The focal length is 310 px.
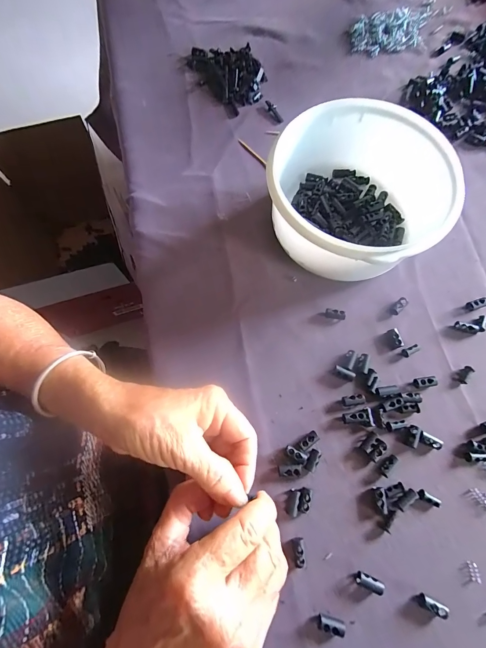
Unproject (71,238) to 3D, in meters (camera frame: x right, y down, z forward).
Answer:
(-0.493, -0.244, 0.887)

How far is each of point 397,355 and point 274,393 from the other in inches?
4.74

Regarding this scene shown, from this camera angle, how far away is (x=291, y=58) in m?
0.408

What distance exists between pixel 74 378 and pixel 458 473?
313mm

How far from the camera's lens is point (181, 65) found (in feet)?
1.314

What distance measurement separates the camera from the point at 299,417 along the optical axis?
272 millimetres

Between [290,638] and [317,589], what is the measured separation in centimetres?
3.6

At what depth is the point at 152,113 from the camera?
378 mm

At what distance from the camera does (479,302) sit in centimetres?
29.6

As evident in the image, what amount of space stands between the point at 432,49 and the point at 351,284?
362 millimetres

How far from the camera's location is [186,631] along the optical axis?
0.157 m

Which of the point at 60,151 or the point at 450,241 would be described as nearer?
the point at 450,241

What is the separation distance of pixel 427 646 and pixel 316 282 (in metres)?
0.293

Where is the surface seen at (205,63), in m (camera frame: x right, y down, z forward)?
(-0.048, -0.335, 0.397)

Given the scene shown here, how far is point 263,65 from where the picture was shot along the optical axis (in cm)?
39.7

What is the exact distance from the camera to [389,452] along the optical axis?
0.262m

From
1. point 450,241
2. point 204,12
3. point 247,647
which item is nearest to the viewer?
point 247,647

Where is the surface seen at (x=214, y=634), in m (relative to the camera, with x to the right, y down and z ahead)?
(-0.014, 0.155, 0.155)

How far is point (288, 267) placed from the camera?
312 millimetres

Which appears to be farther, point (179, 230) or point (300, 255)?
point (179, 230)

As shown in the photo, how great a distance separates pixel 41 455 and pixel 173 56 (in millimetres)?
482

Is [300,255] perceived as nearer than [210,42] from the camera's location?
Yes

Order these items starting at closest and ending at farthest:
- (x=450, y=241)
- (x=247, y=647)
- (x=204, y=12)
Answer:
(x=247, y=647)
(x=450, y=241)
(x=204, y=12)
